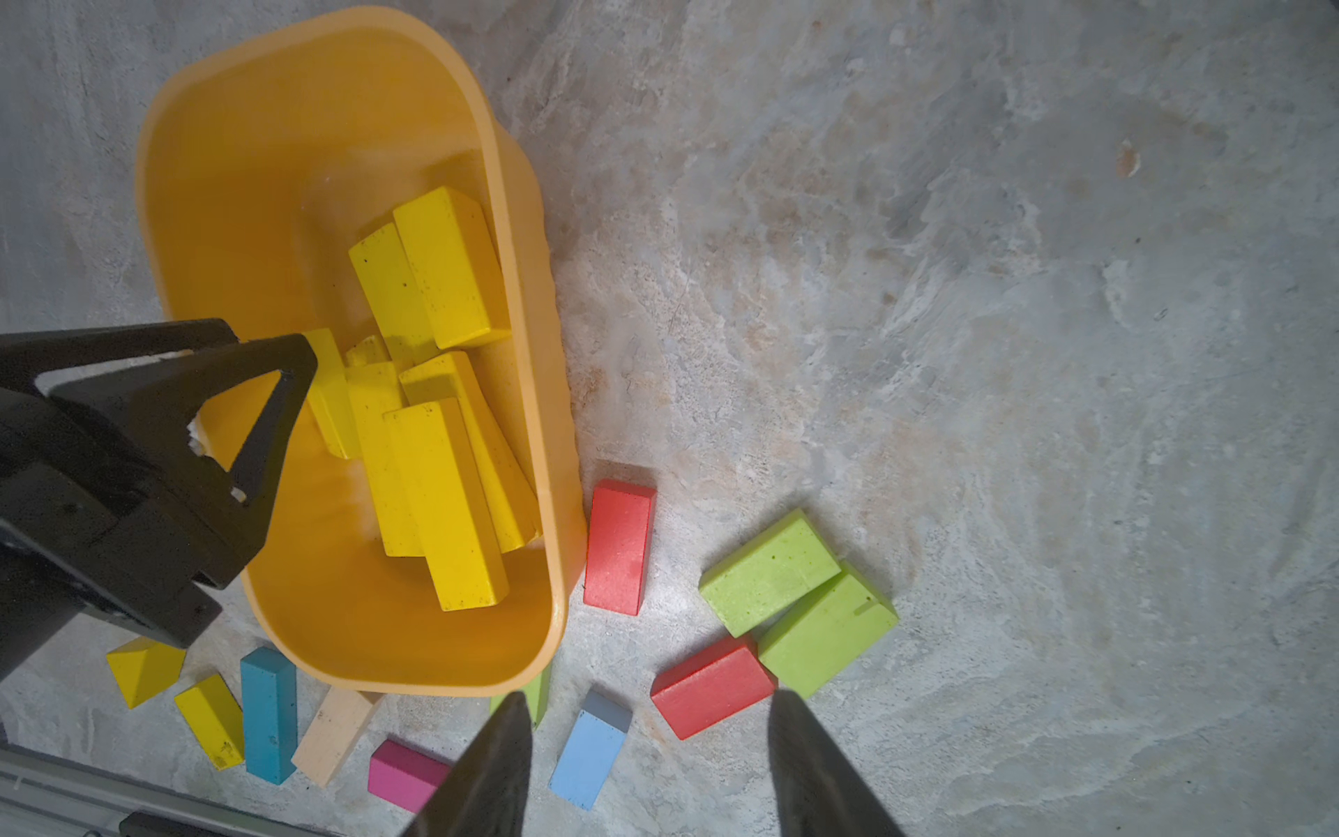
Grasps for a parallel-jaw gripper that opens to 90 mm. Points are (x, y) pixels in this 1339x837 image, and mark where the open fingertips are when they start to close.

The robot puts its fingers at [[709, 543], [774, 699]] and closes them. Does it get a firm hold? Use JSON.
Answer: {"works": true}

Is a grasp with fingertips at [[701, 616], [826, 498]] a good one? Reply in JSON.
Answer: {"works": true}

